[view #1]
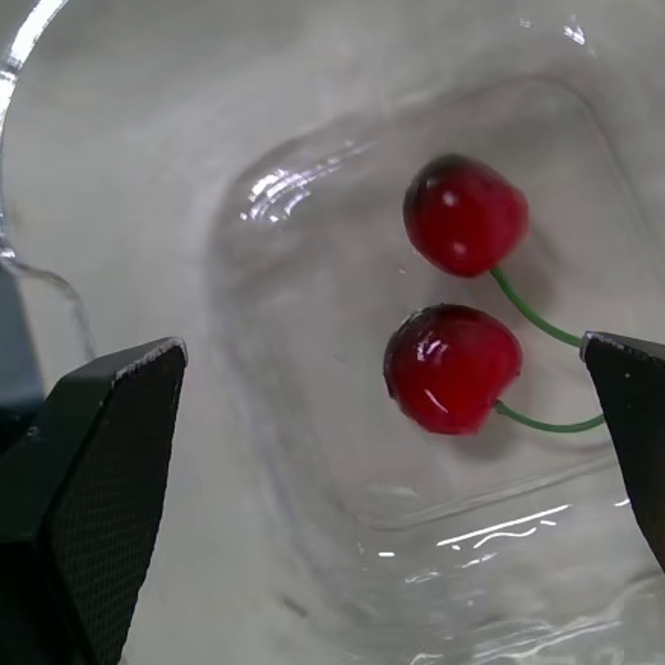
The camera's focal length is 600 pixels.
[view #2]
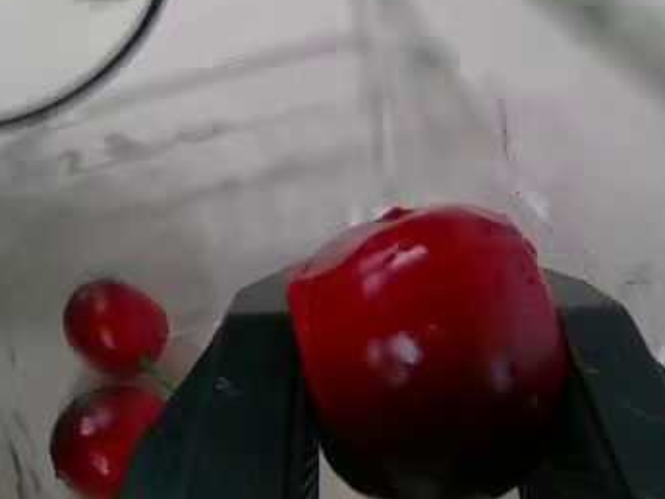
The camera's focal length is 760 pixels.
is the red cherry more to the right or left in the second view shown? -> left
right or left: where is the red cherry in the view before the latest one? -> right
